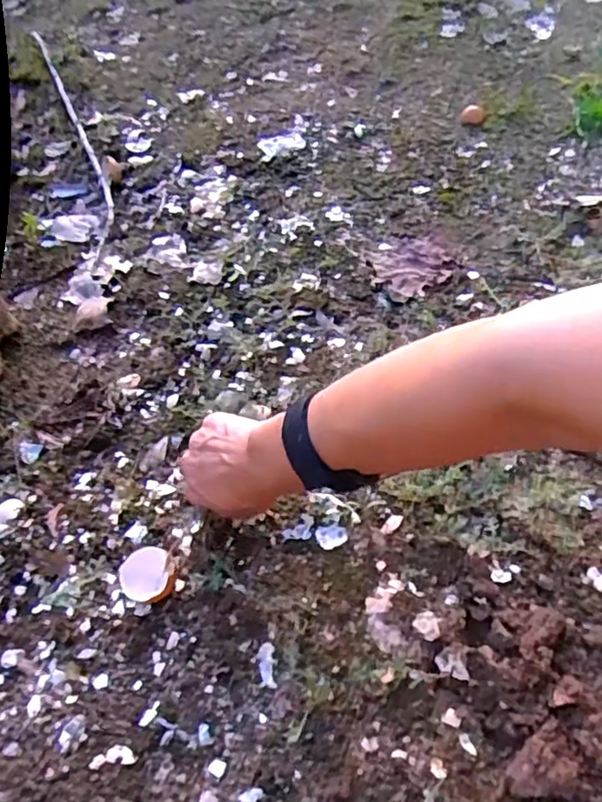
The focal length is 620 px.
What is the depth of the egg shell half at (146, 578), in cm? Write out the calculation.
Opposite edges: (117, 575), (175, 575)
Real size ≈ 5.0 cm
Apparent size = 175 - 117 = 58 px
Depth = focal length × real size / apparent size = 620 × 5.0 / 58 = 53.4 cm
